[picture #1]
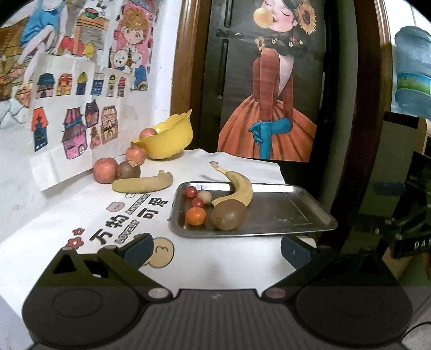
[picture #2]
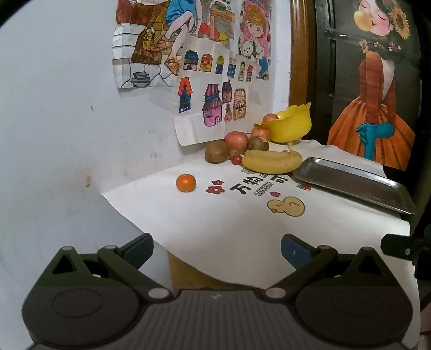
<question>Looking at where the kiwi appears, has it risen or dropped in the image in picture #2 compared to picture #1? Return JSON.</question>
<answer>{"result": "risen"}</answer>
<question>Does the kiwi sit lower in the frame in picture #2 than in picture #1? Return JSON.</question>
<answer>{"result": "no"}</answer>
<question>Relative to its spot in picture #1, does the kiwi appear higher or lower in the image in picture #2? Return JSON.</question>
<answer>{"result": "higher"}</answer>
